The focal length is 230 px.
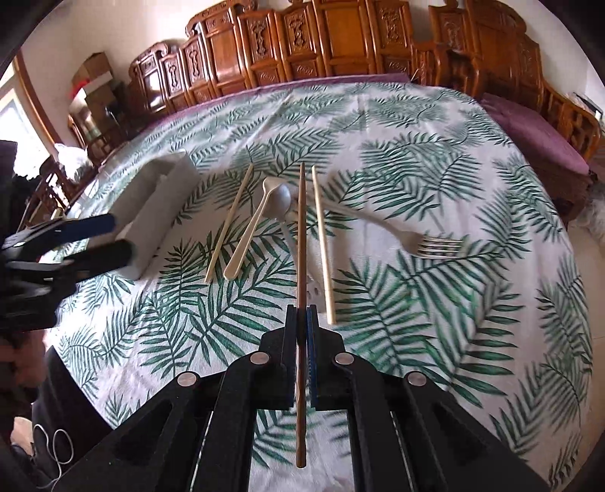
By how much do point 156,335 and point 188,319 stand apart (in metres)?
0.045

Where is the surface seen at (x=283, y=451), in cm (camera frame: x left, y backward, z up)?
(1.3, -12.2, -13.9)

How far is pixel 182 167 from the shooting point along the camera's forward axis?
28.9 centimetres

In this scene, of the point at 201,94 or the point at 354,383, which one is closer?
the point at 354,383

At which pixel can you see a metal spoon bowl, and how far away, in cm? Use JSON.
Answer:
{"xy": [282, 201], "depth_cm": 25.2}

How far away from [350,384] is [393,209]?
195mm

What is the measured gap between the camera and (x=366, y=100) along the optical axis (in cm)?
40.1

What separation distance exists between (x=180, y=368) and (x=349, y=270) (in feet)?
0.576

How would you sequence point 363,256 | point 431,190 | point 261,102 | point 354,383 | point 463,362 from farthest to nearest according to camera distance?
point 261,102 → point 431,190 → point 363,256 → point 463,362 → point 354,383

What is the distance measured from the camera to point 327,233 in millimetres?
222

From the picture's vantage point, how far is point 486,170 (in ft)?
0.751

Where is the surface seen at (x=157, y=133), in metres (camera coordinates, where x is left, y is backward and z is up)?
(0.525, -0.645, 0.444)

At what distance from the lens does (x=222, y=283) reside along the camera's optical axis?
0.704 ft

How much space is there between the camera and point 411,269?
18.3cm

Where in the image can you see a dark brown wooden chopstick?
(301, 235)

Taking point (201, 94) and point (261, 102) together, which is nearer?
point (261, 102)

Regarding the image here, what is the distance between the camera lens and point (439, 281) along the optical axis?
170 mm

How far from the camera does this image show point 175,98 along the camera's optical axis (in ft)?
3.934

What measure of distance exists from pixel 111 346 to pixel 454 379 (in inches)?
13.73
